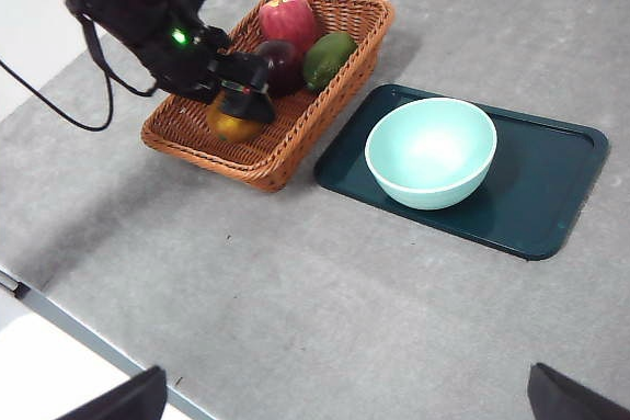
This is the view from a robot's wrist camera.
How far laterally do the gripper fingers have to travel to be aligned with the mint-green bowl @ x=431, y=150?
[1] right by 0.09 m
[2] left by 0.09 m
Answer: 1
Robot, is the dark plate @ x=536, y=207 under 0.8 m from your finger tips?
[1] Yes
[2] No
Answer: 1
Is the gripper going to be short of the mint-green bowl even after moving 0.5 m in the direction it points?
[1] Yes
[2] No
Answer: 2
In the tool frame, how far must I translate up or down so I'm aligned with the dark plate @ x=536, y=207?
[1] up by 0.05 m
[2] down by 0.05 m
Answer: 2
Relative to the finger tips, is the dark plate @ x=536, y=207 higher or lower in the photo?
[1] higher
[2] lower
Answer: 1
